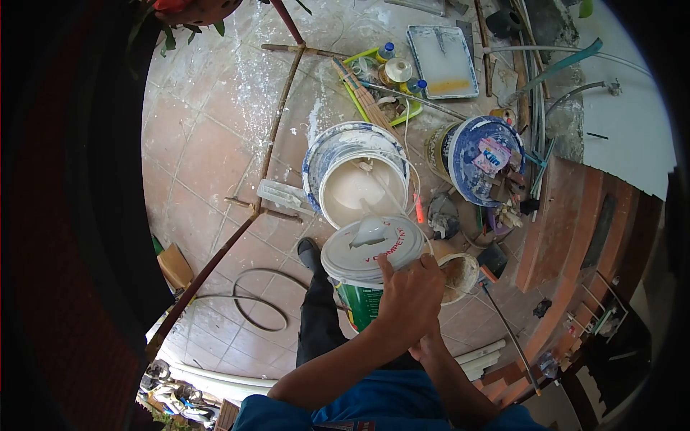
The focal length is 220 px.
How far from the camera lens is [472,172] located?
0.600 metres

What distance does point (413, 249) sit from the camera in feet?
1.088

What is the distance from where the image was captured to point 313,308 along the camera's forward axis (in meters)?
0.729

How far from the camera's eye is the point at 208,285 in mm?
1218

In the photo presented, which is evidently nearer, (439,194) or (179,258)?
(439,194)

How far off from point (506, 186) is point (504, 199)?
0.047 m

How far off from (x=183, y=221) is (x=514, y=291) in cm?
235.0

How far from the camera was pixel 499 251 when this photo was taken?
3.678 feet

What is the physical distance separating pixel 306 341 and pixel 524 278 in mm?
1461

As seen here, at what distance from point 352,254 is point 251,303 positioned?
1202 millimetres

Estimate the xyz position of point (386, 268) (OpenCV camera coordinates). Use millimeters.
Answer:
(56, 61, 292)

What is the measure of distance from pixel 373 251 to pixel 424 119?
0.790m

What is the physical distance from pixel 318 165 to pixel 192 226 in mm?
938

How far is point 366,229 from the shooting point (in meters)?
0.405

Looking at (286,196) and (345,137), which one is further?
(286,196)

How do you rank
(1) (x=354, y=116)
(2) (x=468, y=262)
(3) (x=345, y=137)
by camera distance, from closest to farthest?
(3) (x=345, y=137) < (1) (x=354, y=116) < (2) (x=468, y=262)

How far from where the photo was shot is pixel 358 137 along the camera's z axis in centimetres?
57.3

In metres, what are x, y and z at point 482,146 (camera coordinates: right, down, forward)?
(0.425, -0.237, 0.558)

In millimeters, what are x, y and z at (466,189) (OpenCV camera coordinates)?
(379, -105, 613)

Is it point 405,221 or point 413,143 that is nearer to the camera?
point 405,221

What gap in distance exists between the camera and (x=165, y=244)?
3.481 feet

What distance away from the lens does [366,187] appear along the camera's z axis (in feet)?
1.980

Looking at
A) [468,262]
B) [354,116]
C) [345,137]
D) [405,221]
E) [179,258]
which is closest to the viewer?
[405,221]
